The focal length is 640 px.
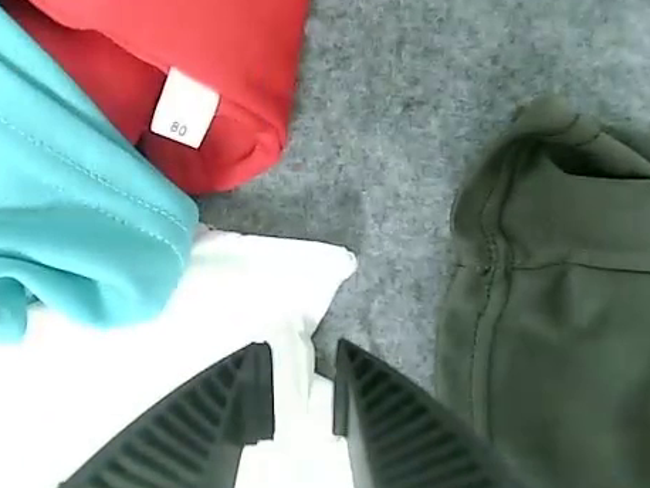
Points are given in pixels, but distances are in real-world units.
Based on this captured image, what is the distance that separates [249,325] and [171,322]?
20mm

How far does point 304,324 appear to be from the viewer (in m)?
0.167

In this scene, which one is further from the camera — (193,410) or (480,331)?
(480,331)

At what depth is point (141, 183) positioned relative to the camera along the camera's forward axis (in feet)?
0.435

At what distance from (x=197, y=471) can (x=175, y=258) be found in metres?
0.060

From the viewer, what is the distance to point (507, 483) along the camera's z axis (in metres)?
0.089

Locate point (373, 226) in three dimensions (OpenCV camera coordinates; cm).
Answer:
(1.4, -0.5, 18.3)

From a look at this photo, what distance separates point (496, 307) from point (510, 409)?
30 millimetres

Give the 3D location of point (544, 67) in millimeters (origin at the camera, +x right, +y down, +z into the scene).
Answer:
(56, -45, 169)

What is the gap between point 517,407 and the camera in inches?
7.23

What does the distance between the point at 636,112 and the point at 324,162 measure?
8.3 cm

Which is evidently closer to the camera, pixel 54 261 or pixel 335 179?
pixel 54 261

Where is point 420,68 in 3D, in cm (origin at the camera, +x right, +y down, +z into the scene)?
(2.4, -4.5, 16.8)

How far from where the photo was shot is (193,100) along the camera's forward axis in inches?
5.27

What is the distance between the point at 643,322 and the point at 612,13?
81 mm

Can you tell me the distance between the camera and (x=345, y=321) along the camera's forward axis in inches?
7.65

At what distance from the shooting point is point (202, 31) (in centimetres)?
13.0

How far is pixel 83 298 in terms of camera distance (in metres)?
0.133

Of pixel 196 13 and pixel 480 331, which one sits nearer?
pixel 196 13

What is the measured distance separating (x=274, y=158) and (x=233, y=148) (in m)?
0.011

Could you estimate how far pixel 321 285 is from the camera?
0.164m
